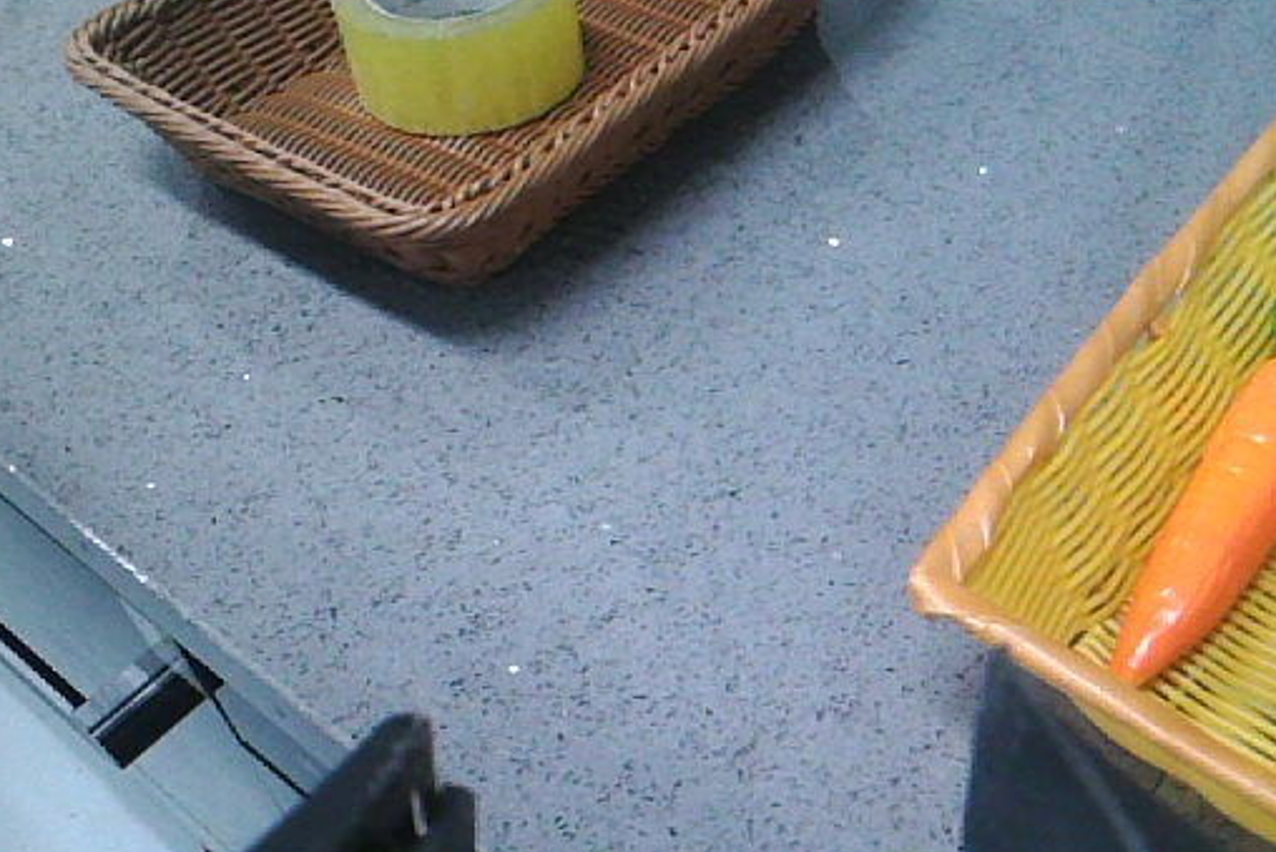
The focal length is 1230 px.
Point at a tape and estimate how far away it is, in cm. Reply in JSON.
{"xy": [455, 69], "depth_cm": 54.3}
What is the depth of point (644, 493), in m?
0.44
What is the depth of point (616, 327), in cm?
50.0
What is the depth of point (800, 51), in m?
0.63
